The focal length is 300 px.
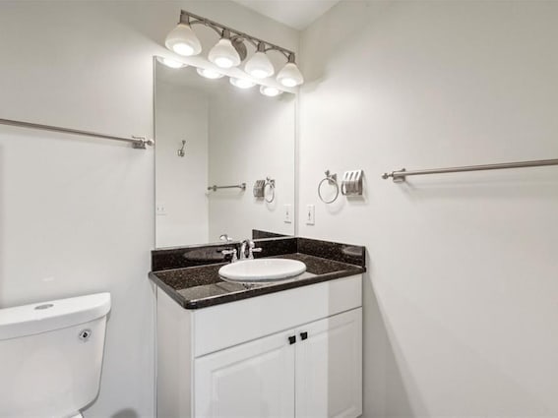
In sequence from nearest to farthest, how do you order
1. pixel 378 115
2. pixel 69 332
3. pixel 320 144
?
pixel 69 332, pixel 378 115, pixel 320 144

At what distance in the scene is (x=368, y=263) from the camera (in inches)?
59.9

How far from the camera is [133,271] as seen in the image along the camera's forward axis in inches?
54.0

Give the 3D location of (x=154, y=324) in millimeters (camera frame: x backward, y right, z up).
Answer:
(-1418, -594, -548)

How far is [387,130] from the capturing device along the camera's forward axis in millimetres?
1426

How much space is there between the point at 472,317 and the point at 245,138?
4.83ft

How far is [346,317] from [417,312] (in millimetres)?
327

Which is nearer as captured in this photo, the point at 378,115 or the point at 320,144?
the point at 378,115

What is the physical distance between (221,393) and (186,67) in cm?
150

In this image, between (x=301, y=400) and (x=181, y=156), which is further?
(x=181, y=156)

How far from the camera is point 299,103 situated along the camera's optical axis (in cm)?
193

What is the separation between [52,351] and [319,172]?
4.78 feet

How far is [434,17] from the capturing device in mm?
1252

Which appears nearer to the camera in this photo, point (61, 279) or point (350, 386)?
point (61, 279)

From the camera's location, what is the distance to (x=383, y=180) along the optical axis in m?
1.45

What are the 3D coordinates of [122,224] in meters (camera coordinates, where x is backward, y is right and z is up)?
(-1.34, -0.70, -0.07)

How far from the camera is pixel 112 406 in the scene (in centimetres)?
132

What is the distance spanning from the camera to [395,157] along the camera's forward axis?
1398 mm

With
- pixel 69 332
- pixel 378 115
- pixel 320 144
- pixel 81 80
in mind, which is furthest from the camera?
pixel 320 144

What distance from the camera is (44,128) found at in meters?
1.16

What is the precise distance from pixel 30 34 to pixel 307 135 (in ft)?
4.45

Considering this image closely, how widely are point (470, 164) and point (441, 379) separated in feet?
2.94

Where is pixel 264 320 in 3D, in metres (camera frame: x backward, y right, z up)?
(-1.20, -0.06, -0.45)
